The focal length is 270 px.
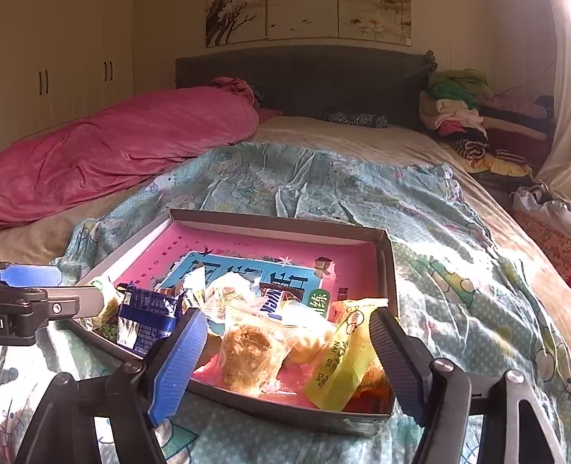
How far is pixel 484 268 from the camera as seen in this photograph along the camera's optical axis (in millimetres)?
279

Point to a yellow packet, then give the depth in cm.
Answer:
[341, 366], 15.3 cm

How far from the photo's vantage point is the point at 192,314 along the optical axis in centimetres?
10.1

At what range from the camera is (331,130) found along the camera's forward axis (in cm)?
126.7

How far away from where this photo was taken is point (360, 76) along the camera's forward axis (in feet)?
5.556

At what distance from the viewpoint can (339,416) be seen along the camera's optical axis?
123 millimetres

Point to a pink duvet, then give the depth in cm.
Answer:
(116, 142), 59.3 cm

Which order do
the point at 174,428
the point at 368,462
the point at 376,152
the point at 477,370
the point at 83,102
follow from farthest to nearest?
the point at 83,102 > the point at 376,152 > the point at 477,370 > the point at 174,428 > the point at 368,462

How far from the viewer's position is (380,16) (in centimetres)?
155.3

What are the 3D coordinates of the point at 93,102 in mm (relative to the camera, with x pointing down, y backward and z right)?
(-1235, -1866, -1823)

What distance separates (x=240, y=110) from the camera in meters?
0.994

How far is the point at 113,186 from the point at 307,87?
1703 mm

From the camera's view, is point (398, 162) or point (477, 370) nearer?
point (477, 370)

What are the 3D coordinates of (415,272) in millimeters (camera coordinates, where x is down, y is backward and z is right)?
(46, -278, 146)

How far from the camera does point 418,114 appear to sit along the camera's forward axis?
5.432 ft

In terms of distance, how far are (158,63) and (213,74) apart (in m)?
0.738

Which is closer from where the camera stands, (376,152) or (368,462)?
(368,462)

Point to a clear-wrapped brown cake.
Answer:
(248, 349)

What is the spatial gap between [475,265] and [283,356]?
0.289m

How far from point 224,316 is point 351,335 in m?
0.091
